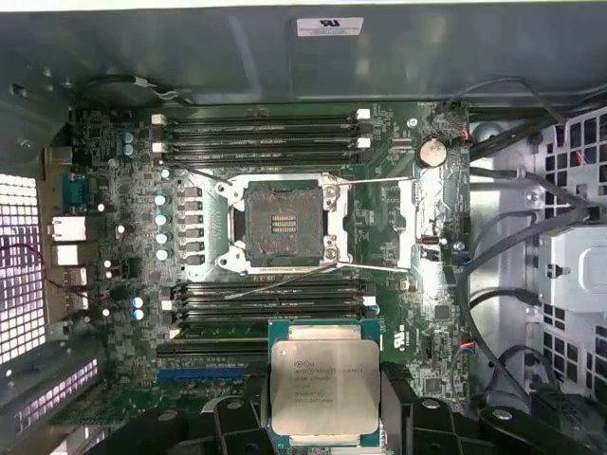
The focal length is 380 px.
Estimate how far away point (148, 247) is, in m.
0.291
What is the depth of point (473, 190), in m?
0.306
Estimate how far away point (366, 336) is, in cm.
15.0
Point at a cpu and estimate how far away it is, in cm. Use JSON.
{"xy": [324, 384], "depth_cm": 14.5}
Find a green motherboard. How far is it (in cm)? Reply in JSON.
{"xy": [422, 323], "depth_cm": 29.6}
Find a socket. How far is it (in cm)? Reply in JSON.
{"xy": [285, 225], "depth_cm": 28.8}
